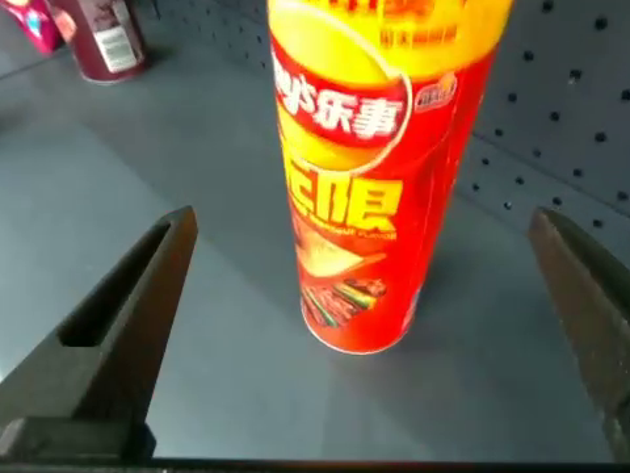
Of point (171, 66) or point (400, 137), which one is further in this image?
point (171, 66)

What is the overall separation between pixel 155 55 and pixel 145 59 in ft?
0.09

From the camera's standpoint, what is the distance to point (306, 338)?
24.6 centimetres

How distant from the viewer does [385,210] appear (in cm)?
14.1

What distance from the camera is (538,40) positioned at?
0.22m

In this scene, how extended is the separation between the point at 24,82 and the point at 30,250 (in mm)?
210

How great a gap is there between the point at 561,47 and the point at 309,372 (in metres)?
0.21

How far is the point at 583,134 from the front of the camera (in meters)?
0.23

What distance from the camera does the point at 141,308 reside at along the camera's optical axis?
3.52 inches

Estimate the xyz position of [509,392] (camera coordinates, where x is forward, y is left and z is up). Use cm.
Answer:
(22.6, -10.4, -8.3)

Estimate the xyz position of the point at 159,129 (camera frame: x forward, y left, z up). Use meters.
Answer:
(0.361, 0.128, 0.088)

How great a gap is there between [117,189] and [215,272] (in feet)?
0.36

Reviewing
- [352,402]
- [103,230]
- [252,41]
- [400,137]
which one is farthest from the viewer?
[252,41]

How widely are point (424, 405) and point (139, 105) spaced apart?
33.1 centimetres

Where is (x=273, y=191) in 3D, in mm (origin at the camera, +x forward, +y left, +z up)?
(316, 29, 32)

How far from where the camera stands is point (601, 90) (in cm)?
21.0

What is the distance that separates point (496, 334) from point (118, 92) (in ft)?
1.20

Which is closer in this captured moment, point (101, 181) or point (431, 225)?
point (431, 225)

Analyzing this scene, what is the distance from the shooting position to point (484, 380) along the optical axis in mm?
230

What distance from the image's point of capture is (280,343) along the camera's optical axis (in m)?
0.24

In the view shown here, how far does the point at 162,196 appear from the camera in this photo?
314mm

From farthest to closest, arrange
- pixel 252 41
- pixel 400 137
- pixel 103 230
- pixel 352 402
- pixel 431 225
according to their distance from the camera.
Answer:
pixel 252 41, pixel 103 230, pixel 352 402, pixel 431 225, pixel 400 137
